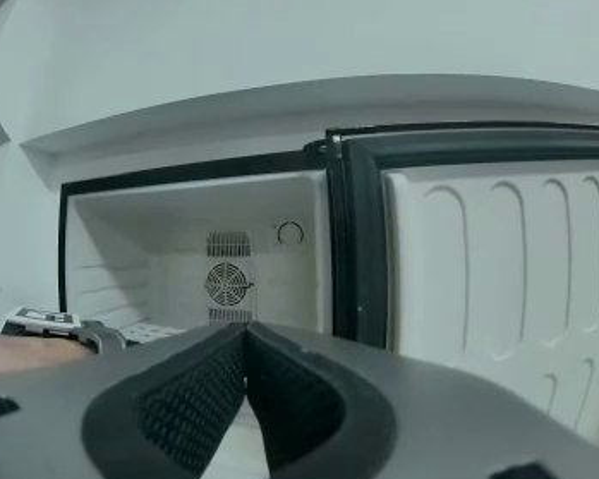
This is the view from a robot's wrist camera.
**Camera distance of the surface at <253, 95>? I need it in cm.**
51.1 cm

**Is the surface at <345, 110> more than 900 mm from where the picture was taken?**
no

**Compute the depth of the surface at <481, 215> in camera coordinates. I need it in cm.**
19.1 cm

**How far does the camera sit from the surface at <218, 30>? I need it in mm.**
478 mm

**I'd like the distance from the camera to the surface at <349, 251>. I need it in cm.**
20.3 cm

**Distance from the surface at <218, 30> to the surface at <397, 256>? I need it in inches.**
25.1 in

